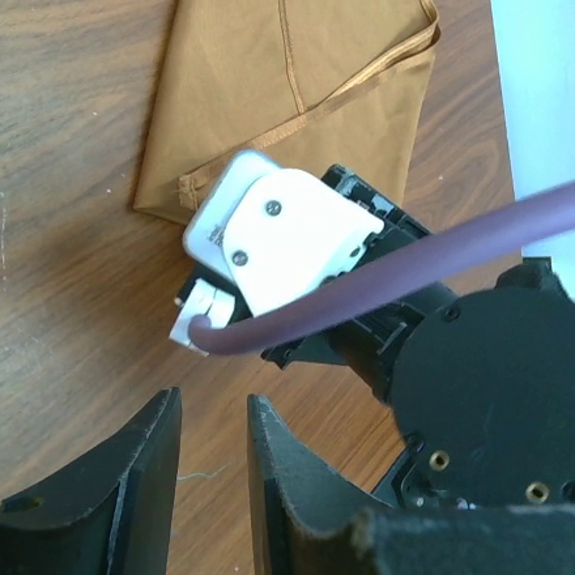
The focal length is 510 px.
1. After going 20cm forward, am I still short of the rust-brown soft cloth napkin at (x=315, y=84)?
[A] No
[B] Yes
[B] Yes
2. How should I move, left or right, to get my gripper in line with the rust-brown soft cloth napkin?
[A] left
[B] right
[B] right
